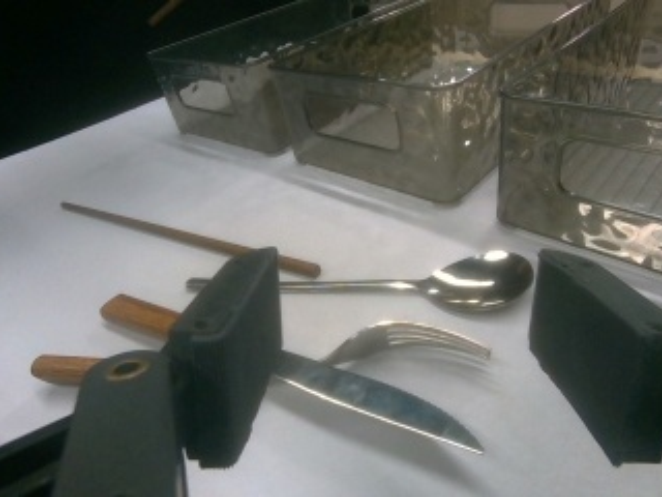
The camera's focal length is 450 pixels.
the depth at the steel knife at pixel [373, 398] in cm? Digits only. 16.5
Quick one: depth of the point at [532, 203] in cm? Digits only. 23.0
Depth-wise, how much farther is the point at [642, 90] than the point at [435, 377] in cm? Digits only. 17.8
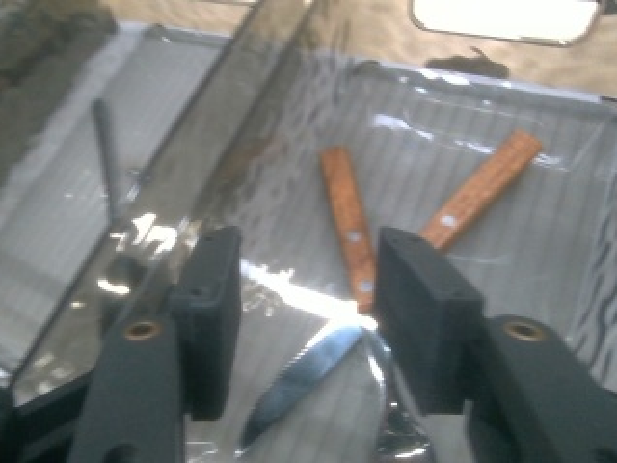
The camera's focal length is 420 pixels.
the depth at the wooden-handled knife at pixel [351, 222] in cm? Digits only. 20.8
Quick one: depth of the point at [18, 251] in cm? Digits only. 25.5
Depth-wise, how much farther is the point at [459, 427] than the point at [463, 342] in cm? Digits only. 10.8
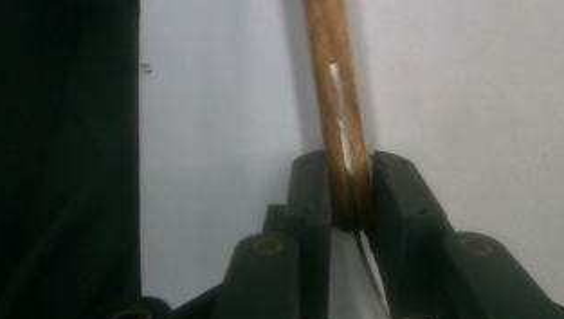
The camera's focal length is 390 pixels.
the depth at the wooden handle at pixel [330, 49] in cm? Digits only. 9.2
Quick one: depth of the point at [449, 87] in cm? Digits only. 11.0
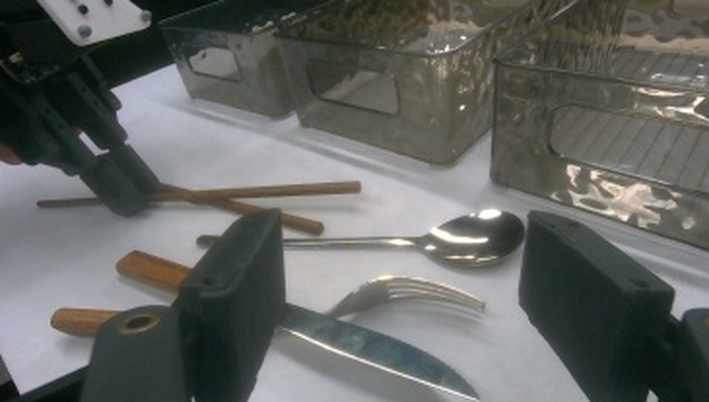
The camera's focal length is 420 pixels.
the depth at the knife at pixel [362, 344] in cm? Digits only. 16.6
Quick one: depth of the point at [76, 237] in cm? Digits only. 28.2
